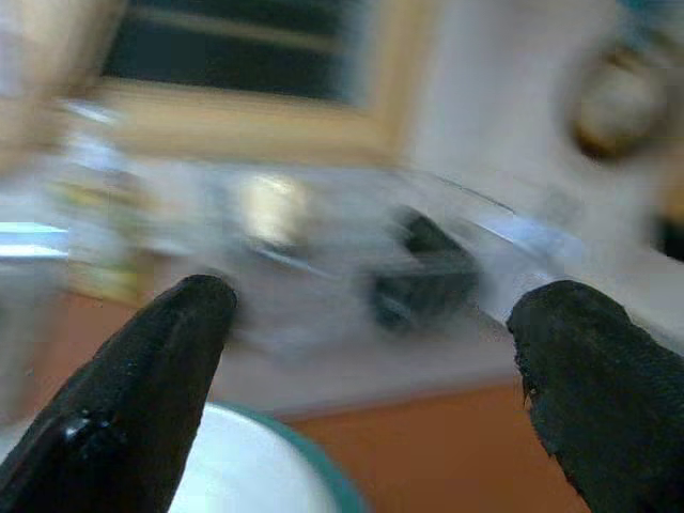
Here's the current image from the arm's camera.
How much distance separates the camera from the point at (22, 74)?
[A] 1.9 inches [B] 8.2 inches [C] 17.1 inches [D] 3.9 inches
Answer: [C] 17.1 inches
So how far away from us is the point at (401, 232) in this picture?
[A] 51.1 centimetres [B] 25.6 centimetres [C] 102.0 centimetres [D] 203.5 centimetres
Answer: [A] 51.1 centimetres
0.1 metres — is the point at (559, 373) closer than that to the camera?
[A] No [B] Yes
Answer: [B] Yes
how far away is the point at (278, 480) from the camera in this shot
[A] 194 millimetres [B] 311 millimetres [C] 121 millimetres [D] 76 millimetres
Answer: [A] 194 millimetres
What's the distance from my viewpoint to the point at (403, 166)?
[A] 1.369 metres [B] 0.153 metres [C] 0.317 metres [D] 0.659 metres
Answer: [D] 0.659 metres
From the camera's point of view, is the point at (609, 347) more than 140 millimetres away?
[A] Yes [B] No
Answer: [B] No
